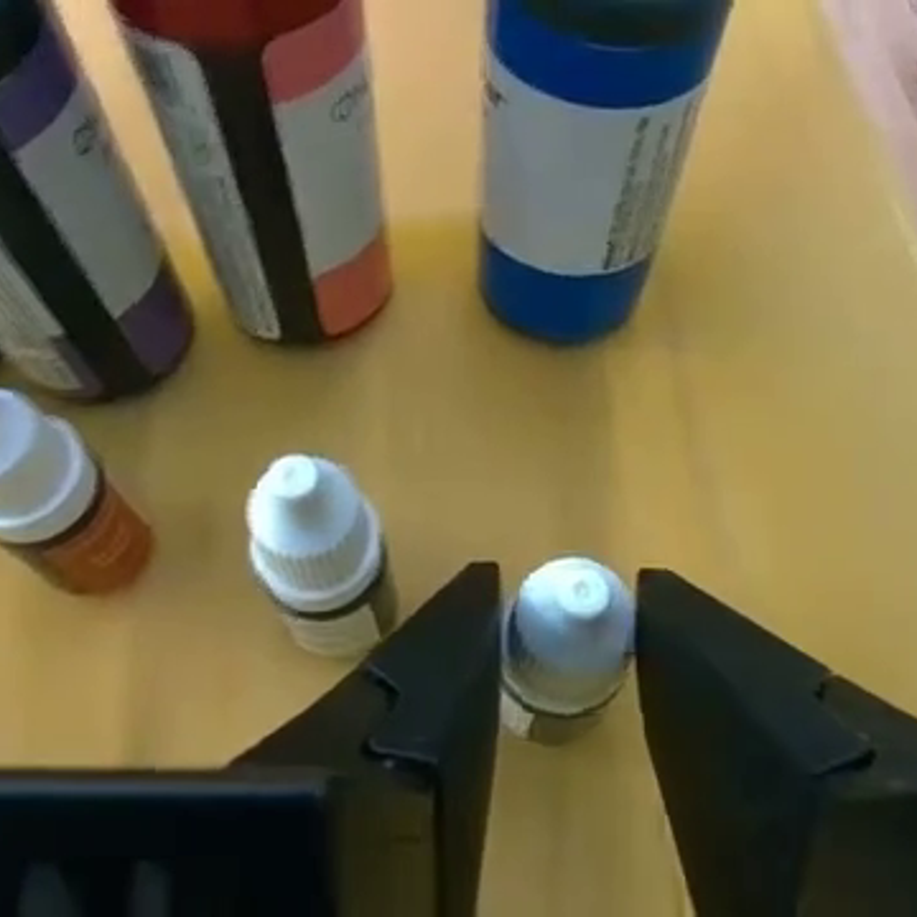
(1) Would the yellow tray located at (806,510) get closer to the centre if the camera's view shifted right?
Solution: yes
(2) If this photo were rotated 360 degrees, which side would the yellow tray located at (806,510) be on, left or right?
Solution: right
